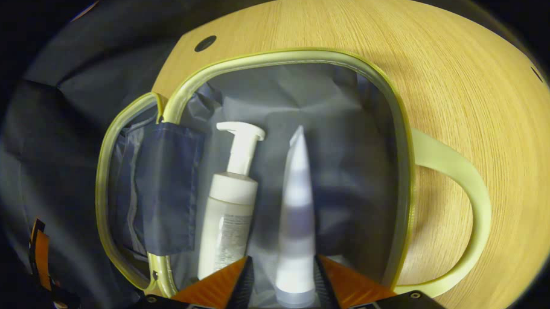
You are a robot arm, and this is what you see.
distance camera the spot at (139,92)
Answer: ~0.398 meters
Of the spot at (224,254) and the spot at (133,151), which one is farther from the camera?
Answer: the spot at (133,151)
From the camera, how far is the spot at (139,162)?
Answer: ~0.246 meters
